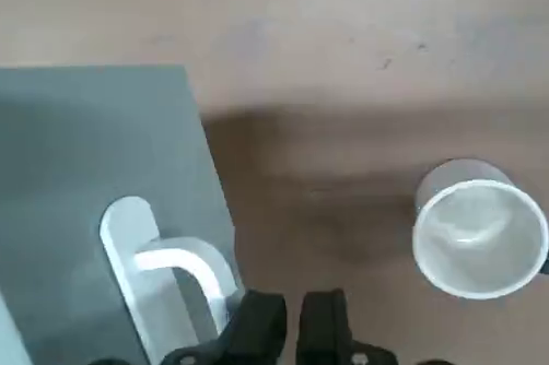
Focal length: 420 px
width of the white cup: 9 centimeters
